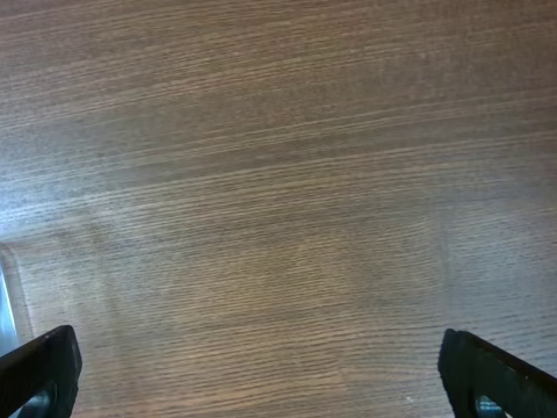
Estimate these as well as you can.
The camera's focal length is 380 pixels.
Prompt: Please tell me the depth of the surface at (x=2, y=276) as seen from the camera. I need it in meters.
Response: approximately 0.246 m

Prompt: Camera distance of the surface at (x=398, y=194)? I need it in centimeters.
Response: approximately 24.9 cm

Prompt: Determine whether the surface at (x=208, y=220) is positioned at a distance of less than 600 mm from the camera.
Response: yes

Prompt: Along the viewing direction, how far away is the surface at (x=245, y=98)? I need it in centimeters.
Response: approximately 25.3 cm

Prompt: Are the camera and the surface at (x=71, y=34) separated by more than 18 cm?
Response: yes

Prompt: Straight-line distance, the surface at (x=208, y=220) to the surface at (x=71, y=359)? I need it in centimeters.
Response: approximately 16.2 cm

